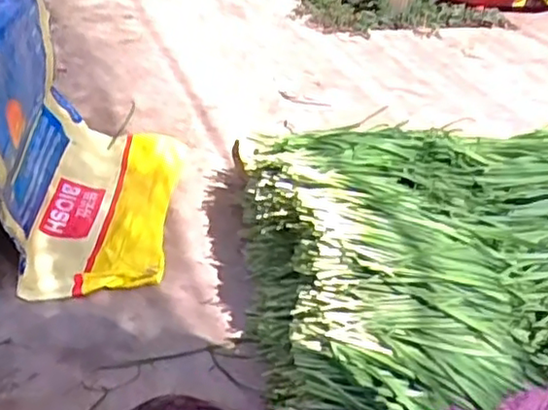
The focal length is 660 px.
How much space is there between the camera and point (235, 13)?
2014mm

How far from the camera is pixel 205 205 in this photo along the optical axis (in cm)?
131.1

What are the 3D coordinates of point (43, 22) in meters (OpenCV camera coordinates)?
(-0.420, -0.332, 1.182)

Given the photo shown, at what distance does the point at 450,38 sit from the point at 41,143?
1.64 metres

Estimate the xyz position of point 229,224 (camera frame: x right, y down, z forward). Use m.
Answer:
(-0.085, 0.038, 1.261)

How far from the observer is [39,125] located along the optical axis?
4.005 ft

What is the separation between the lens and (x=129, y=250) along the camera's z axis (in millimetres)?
1090

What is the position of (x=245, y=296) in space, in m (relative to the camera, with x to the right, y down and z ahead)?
(-0.047, 0.151, 1.078)

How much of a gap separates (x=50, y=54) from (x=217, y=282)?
0.57 m

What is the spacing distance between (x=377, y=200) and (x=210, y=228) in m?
0.44

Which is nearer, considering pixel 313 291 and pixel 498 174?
pixel 313 291

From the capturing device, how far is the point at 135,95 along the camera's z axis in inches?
62.24

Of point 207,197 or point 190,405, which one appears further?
point 207,197

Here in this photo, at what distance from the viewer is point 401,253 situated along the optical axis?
2.585 feet

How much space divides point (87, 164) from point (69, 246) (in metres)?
0.26

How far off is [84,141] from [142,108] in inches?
8.90

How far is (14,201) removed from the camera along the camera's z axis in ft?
3.47

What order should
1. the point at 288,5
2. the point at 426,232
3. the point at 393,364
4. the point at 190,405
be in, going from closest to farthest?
the point at 190,405
the point at 393,364
the point at 426,232
the point at 288,5

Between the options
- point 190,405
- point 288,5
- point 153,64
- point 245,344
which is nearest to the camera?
point 190,405

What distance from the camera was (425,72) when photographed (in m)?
1.85

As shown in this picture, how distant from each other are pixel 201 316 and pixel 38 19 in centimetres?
58.9

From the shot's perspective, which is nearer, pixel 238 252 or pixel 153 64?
pixel 238 252

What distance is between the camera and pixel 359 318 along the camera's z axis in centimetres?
76.6
